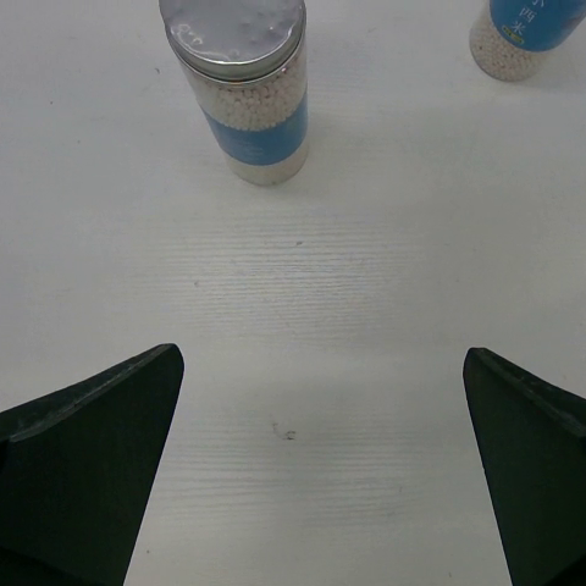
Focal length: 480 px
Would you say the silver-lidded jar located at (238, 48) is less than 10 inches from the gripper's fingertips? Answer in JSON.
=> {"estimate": true}
